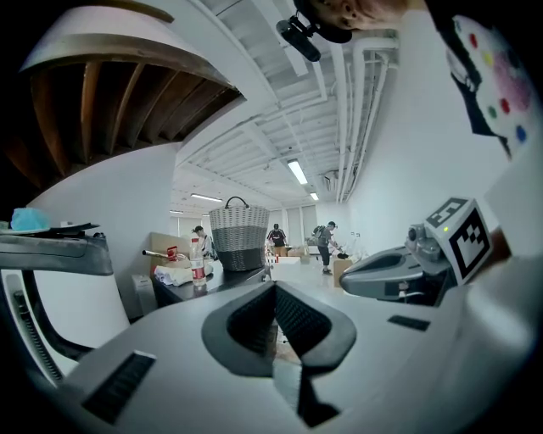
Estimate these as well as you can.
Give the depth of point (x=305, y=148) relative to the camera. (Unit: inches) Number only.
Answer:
87.4
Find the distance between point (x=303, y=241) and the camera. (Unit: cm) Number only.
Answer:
495.0
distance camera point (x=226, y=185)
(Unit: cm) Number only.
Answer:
351.7
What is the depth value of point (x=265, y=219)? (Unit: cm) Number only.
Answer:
89.9
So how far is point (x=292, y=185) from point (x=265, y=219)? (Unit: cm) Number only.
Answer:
340.1
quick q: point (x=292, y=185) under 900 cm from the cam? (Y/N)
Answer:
Y.
